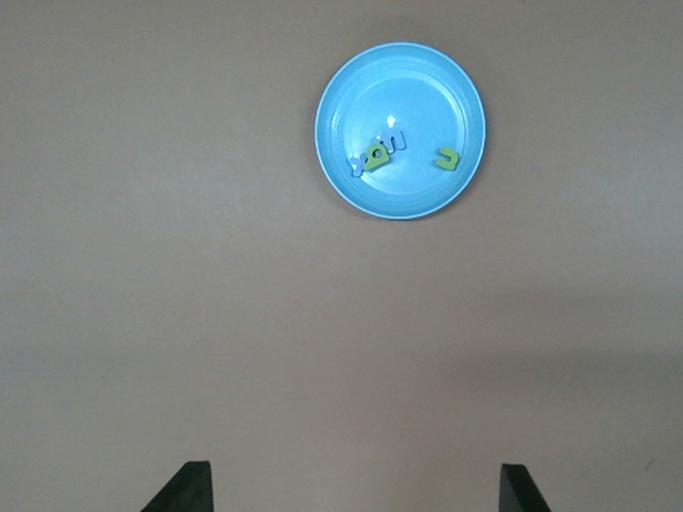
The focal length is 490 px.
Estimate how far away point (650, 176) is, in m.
0.587
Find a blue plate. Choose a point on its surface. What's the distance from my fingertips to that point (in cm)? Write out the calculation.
Where the fingertips would meet: at (355, 491), depth: about 16.4 cm
Blue plate: at (414, 86), depth: about 57.7 cm
Ahead = object depth - fingertip depth = 57.7 - 16.4 = 41.3 cm
Right of the fingertips: about 4.4 cm
Down from the fingertips: about -32.5 cm
Total distance = sqrt(ahead^2 + right^2 + down^2) = sqrt(41.3^2 + 4.4^2 + (-32.5)^2) = 52.7 cm
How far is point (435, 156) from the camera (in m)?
0.588
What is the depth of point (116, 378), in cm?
65.8
